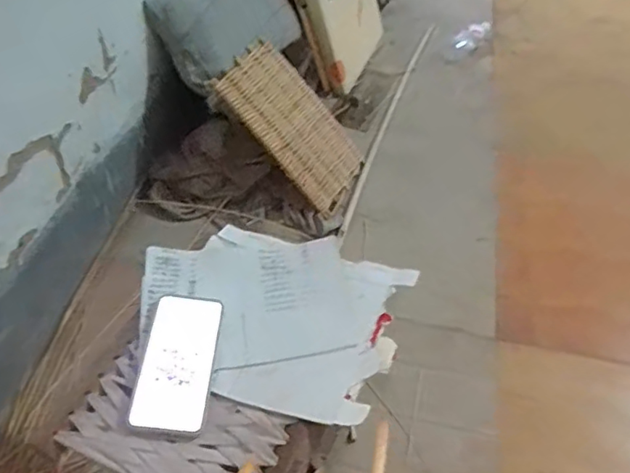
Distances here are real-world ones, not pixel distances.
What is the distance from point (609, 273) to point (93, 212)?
0.963 metres

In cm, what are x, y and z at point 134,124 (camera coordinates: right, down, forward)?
(-35.2, -21.9, 113.2)

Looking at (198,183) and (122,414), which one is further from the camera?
(198,183)

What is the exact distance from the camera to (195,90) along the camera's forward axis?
1.133m

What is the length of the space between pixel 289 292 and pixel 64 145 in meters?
0.465

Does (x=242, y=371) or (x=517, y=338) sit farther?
(x=517, y=338)

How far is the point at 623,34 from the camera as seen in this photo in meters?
1.745

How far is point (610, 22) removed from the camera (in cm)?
180.1

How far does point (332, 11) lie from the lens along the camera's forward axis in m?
1.393

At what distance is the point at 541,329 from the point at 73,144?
854 mm

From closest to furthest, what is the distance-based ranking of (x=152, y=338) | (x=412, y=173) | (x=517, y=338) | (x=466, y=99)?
(x=152, y=338)
(x=517, y=338)
(x=412, y=173)
(x=466, y=99)

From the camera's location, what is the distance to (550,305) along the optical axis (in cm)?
106.6

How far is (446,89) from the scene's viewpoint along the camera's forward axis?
1.539 m

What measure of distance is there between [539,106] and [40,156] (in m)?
1.206

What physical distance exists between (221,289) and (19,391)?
439 mm

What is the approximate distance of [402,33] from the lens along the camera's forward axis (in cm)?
168.9

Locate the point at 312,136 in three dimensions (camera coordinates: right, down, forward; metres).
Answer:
(-0.005, -0.212, 1.232)

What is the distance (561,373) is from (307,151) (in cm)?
63.6

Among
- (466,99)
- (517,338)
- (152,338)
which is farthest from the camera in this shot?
(466,99)

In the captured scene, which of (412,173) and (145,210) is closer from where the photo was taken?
(145,210)

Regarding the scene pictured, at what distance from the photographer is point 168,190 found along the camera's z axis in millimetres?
1200

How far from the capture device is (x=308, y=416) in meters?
0.589

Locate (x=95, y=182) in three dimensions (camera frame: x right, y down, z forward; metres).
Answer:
(-0.387, -0.095, 1.021)
